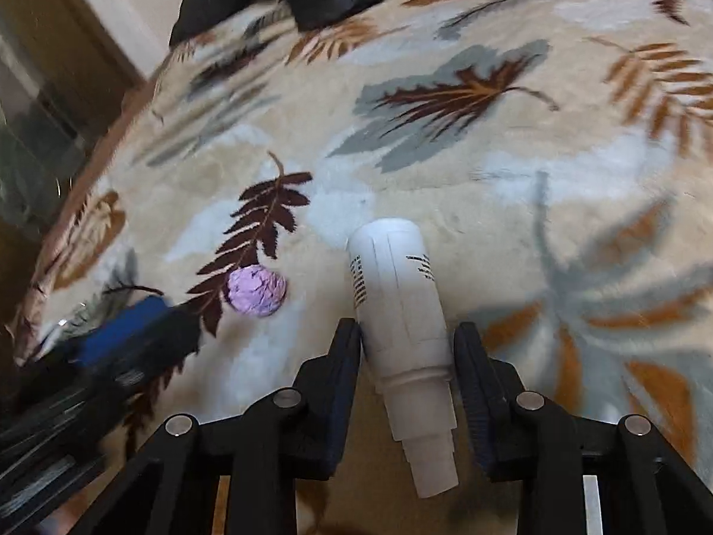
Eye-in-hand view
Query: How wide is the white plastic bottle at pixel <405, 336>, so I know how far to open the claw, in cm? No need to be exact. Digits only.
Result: 3
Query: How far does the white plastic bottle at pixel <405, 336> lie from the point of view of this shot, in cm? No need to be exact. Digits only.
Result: 11
